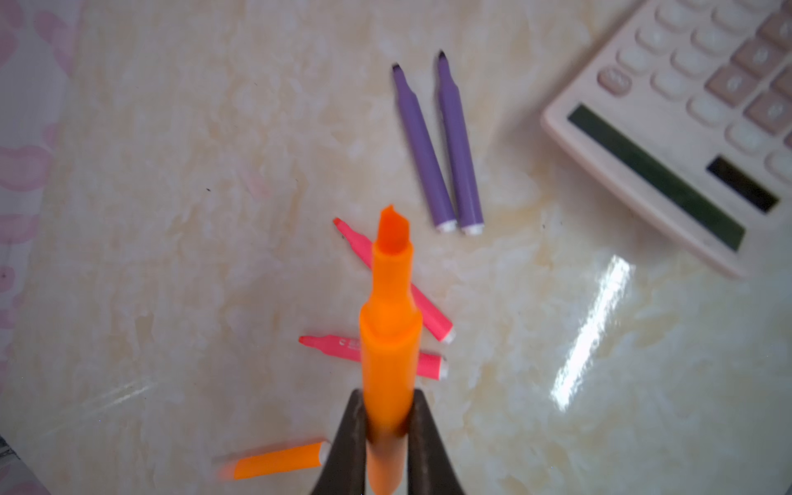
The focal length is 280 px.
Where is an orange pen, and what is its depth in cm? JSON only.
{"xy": [380, 387], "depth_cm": 7.1}
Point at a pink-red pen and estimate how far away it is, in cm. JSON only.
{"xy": [336, 346], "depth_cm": 21.9}
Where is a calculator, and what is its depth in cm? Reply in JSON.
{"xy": [672, 116], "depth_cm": 14.5}
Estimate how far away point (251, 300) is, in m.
0.256
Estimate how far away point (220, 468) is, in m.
0.269
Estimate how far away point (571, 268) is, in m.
0.181
